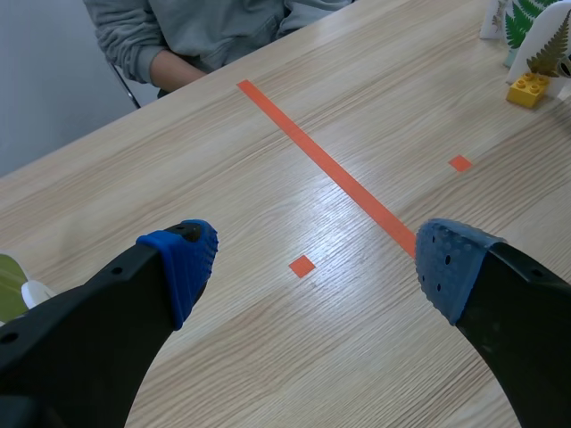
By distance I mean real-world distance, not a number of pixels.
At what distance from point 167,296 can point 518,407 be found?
9.9cm

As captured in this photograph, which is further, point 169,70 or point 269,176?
point 169,70

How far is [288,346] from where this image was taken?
1.041 feet

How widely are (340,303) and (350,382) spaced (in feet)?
0.23

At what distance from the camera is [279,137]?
0.47m

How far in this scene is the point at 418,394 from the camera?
11.01 inches

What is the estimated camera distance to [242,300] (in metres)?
0.35

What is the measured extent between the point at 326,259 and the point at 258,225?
0.09m

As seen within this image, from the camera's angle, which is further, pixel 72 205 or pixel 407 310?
pixel 72 205

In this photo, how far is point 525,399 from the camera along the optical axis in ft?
0.28

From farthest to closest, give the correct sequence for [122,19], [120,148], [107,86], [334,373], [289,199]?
1. [107,86]
2. [122,19]
3. [120,148]
4. [289,199]
5. [334,373]

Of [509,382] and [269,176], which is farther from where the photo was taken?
[269,176]

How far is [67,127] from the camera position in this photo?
2.826 feet

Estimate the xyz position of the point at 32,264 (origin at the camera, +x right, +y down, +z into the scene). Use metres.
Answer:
(-0.306, 0.052, 0.415)

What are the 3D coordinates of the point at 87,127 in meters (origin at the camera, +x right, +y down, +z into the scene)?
(-0.510, -0.240, 0.884)

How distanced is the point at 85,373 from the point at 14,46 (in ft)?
3.07

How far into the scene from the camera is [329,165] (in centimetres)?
42.5

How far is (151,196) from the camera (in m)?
0.44

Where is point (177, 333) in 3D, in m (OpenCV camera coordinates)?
(-0.108, 0.109, 0.340)

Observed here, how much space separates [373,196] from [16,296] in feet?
1.20

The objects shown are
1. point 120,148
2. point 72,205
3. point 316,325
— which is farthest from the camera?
point 120,148

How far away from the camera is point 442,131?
426 mm

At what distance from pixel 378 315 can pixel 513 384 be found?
0.769 ft
